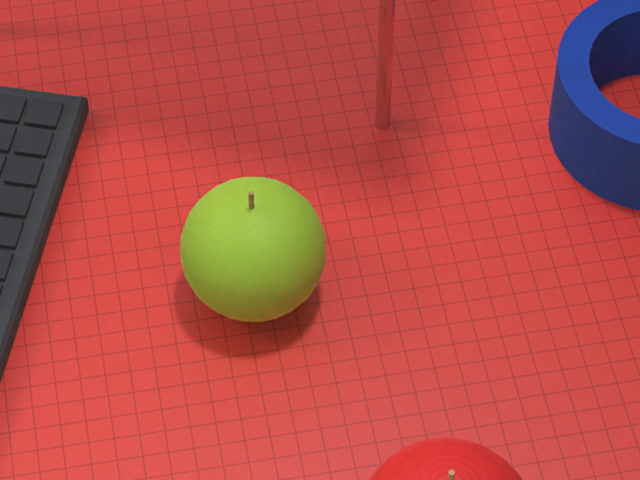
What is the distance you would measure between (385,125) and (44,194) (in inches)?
6.89

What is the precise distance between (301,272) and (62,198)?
5.80 inches

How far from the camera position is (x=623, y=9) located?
983mm

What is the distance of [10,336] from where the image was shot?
2.979 ft

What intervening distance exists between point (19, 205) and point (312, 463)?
0.194 m

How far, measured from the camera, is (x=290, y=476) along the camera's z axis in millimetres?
874

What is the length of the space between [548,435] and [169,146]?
0.246 metres

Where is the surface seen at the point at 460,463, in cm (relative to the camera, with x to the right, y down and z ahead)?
(5.7, 9.1, 80.0)

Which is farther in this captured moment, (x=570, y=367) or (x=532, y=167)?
(x=532, y=167)

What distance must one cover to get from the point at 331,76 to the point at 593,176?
149mm

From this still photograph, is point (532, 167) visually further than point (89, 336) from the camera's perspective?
Yes

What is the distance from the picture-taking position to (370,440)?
34.87 inches

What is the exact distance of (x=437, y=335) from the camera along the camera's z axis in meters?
0.921

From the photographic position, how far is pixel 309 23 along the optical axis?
41.05 inches

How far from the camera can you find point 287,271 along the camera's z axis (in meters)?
0.885

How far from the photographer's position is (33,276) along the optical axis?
935 mm

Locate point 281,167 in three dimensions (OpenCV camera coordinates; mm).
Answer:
(-19, -36, 982)

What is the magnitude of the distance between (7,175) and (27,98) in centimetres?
5.3

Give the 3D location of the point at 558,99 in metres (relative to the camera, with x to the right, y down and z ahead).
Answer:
(0.117, -0.069, 0.965)

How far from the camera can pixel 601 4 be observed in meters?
0.985
